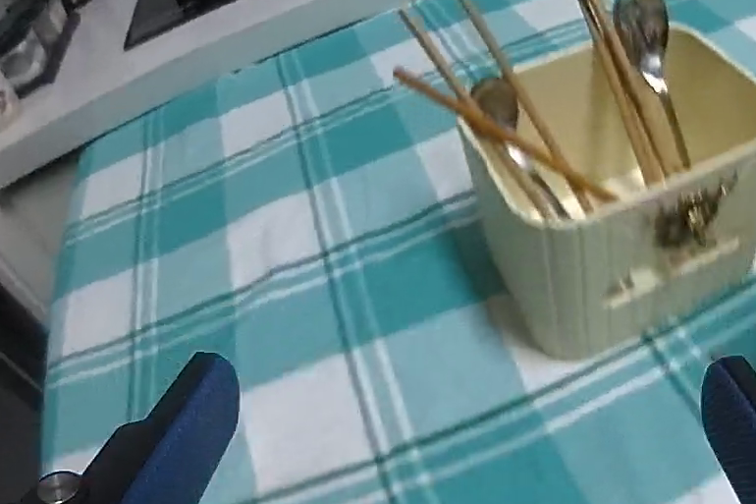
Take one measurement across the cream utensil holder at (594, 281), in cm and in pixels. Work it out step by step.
Real size ≈ 15.7 cm
Edge pixels: (604, 76), (682, 312)
Size in pixels = √((682 - 604)² + (312 - 76)²) = 249 px
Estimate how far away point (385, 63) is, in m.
0.621
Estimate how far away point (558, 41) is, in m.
0.592
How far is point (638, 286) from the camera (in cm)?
32.1
